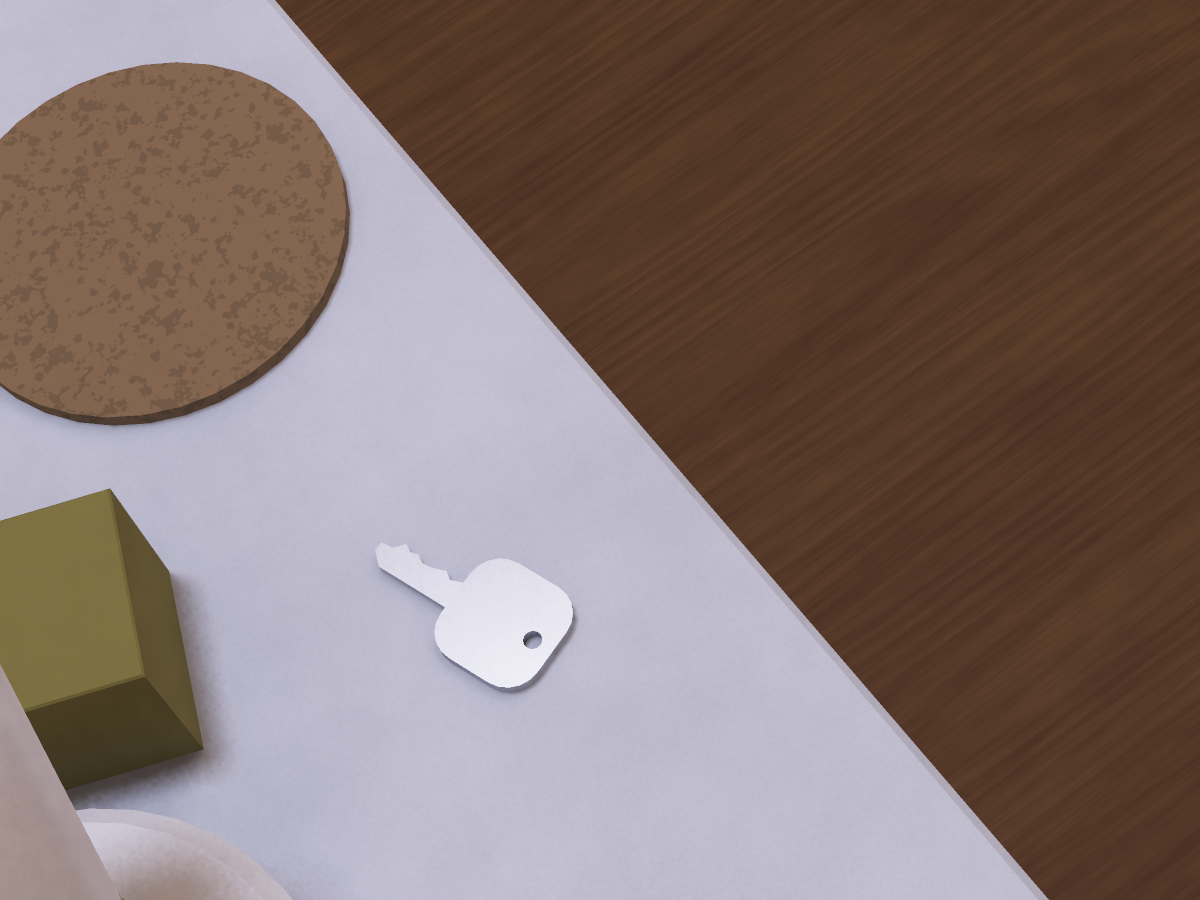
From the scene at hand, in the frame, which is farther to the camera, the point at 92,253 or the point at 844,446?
the point at 844,446

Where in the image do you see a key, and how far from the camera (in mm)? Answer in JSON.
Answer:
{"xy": [489, 616], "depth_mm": 509}

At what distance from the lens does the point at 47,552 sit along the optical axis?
0.485m

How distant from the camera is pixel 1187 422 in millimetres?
1485

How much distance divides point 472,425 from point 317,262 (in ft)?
0.180

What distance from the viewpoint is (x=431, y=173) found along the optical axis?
1638mm

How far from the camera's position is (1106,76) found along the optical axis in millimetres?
1602

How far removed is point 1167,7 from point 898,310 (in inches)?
11.26

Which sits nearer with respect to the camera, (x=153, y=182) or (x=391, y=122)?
(x=153, y=182)

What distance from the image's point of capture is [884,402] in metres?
1.518

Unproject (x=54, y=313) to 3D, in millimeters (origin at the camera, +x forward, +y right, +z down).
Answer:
(556, -123, -31)

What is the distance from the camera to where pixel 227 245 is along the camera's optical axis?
558mm

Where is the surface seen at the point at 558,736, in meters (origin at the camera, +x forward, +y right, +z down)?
(0.499, -0.008, 0.058)

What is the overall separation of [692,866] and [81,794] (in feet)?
0.419

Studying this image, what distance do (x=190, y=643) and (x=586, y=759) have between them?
8.9 cm

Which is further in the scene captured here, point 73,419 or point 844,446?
point 844,446

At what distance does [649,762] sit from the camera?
49.4cm

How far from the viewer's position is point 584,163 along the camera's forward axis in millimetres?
1626
